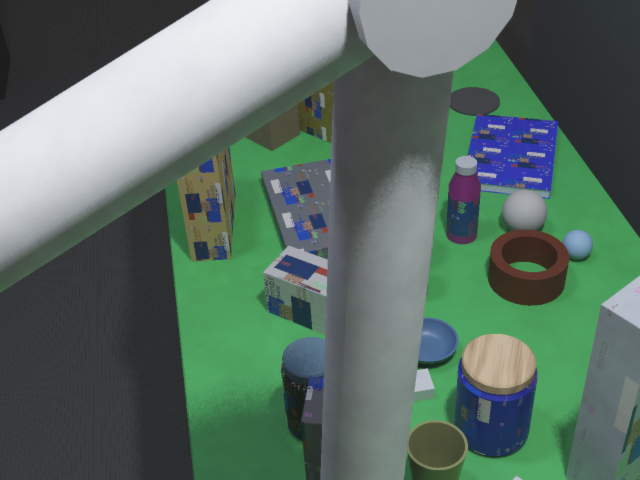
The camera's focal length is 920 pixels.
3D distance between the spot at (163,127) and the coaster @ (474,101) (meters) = 1.26
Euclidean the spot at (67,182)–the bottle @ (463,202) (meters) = 0.91
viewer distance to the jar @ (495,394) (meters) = 1.00
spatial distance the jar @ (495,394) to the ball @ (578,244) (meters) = 0.38
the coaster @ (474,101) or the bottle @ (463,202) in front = bottle
